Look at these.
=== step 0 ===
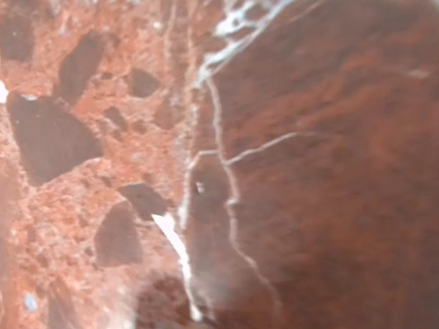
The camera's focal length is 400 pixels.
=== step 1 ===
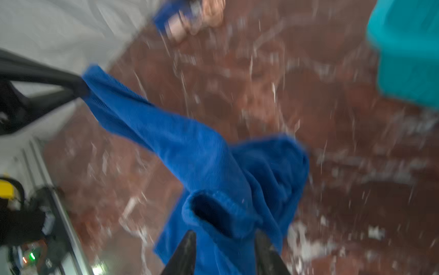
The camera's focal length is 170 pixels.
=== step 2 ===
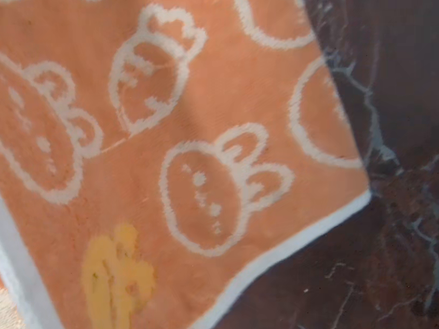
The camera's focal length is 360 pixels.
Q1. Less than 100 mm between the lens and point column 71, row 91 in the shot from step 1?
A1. No

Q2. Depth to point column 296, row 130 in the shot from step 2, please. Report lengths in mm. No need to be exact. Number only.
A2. 190

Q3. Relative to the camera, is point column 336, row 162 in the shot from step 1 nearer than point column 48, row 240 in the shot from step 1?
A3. Yes

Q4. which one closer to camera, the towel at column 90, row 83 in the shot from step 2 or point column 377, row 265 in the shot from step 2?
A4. towel at column 90, row 83 in the shot from step 2

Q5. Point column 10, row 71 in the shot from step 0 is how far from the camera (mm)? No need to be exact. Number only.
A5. 110

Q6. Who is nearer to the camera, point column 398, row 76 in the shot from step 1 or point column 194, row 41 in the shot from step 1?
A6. point column 398, row 76 in the shot from step 1

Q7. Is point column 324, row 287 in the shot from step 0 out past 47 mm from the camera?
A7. Yes

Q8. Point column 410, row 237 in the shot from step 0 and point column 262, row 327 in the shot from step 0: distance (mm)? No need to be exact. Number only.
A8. 38

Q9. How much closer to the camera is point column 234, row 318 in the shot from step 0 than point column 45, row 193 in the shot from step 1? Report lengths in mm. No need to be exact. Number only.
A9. 328

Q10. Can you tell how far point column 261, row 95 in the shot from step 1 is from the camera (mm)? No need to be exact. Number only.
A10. 315

